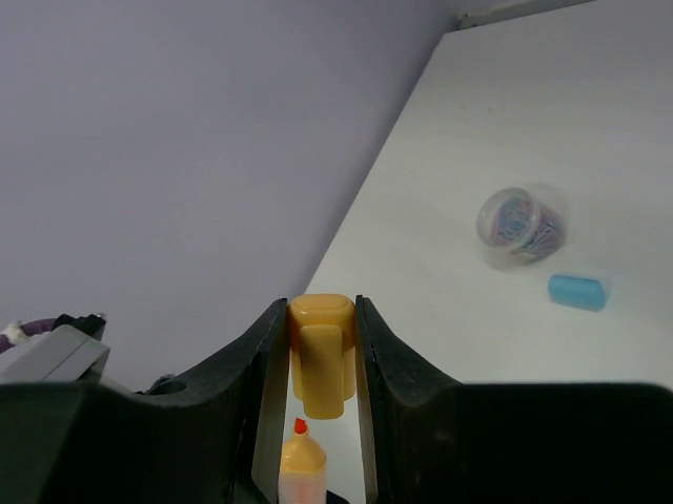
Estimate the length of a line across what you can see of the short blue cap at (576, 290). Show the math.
Actual size ≈ 2.4 cm
Edge pixels: (574, 307), (579, 278)
Size in the image = sqrt((579 - 574)^2 + (307 - 278)^2) = 29 px
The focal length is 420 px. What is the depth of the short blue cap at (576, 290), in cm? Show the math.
Depth = focal length * actual size / size in the image = 420 * 2.4 / 29 = 34.8 cm
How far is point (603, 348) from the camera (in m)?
0.311
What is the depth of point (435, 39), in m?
0.668
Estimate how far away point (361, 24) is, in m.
0.605
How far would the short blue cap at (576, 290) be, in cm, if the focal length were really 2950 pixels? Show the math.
Depth = focal length * actual size / size in the image = 2950 * 2.4 / 29 = 244.1 cm
